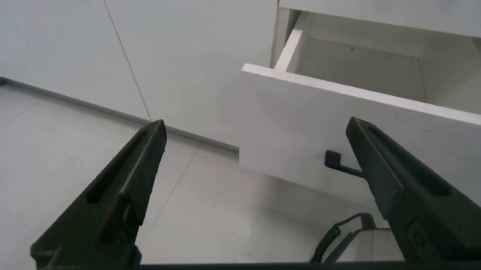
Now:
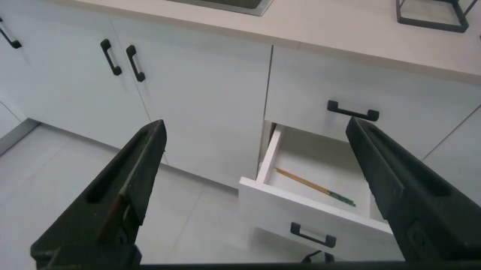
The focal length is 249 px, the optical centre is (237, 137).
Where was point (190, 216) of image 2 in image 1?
[179, 183]
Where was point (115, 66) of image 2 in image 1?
out of view
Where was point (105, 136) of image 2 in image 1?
[73, 84]
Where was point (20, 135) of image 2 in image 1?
out of view
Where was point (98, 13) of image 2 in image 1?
out of view
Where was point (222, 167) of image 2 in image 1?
[219, 112]
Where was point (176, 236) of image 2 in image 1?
[160, 207]
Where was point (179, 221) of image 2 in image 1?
[166, 189]
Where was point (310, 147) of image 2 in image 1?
[336, 74]
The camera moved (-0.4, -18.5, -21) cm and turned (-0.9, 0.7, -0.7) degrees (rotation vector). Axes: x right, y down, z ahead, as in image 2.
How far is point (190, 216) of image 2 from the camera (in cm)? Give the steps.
Same point in image 1: (179, 183)
Lens distortion: small
Without the rotation = (179, 183) rotated by (0.9, -0.7, 0.7) degrees = (175, 178)
Shift in y = 178 - 216 = -38 px
Pixels from centre = 178 - 137 = 41 px
Depth = (focal length * move down - pixels from centre * move ahead) / shift = (249 * (-18.5) - 41 * (-21)) / (-38) = (-4606.5 - (-861)) / (-38) = -3745.5 / (-38) = 98.6 cm
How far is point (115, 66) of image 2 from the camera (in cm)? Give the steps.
Same point in image 1: out of view, so can't triangulate
Depth: about 64.5 cm
